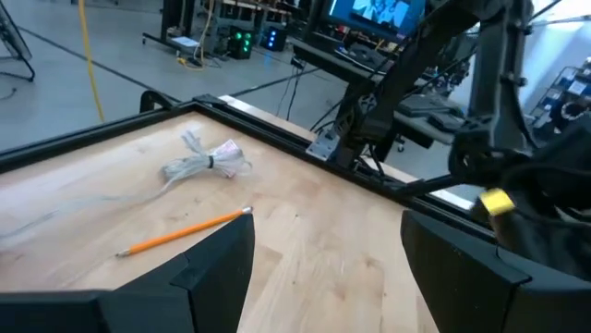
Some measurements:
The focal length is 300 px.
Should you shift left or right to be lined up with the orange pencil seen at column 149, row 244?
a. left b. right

a. left

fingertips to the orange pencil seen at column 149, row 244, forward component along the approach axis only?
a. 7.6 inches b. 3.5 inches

a. 7.6 inches

